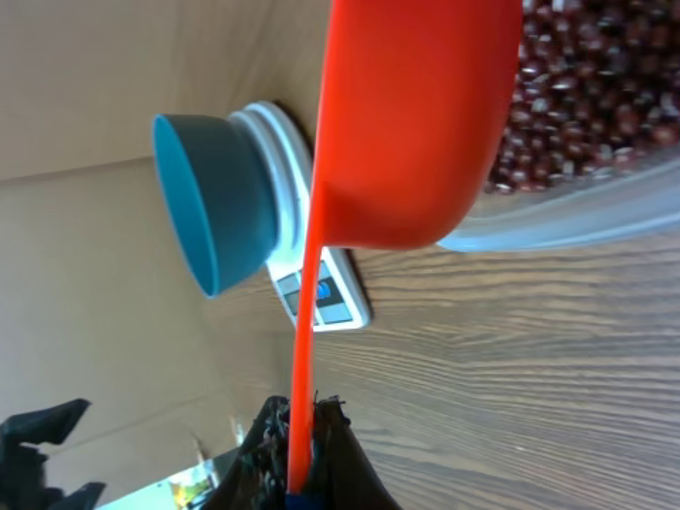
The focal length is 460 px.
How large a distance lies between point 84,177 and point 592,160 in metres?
1.118

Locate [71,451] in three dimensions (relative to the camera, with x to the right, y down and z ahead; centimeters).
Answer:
(-59.1, 43.2, 97.2)

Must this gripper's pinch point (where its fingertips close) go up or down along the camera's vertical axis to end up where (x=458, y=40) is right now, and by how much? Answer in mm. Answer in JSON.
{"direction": "up", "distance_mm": 74}

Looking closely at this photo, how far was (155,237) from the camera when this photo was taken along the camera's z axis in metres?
1.109

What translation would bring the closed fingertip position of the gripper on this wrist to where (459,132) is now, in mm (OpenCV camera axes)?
(29, -58, -5)

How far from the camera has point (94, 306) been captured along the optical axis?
102.1 centimetres

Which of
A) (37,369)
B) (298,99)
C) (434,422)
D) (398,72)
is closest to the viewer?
(398,72)

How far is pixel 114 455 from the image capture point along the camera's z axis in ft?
3.342

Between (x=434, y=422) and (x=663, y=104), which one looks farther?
(x=434, y=422)

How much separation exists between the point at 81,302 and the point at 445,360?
0.962 m

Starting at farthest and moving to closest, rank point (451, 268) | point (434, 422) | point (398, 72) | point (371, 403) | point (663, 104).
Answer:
point (371, 403) > point (434, 422) > point (451, 268) > point (663, 104) > point (398, 72)

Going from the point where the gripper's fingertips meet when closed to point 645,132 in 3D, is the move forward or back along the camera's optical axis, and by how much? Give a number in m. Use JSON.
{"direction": "forward", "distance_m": 0.042}

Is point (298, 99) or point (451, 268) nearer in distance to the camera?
point (451, 268)

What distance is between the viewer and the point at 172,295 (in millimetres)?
1118

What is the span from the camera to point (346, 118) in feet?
0.284

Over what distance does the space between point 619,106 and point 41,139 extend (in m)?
0.944

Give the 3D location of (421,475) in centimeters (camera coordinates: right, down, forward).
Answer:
(6.6, 18.1, 38.1)

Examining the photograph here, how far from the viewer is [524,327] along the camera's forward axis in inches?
9.49

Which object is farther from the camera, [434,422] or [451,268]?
[434,422]

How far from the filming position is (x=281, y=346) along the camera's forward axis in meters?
0.623

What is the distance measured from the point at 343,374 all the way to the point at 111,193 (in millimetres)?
852

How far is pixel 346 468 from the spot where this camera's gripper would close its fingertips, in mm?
31

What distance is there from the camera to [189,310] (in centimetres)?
113.6

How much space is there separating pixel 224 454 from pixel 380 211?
1206 millimetres

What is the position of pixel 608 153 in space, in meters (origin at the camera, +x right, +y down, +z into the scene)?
(0.082, -0.031, 0.144)

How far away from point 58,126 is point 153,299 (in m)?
0.458

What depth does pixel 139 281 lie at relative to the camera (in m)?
1.080
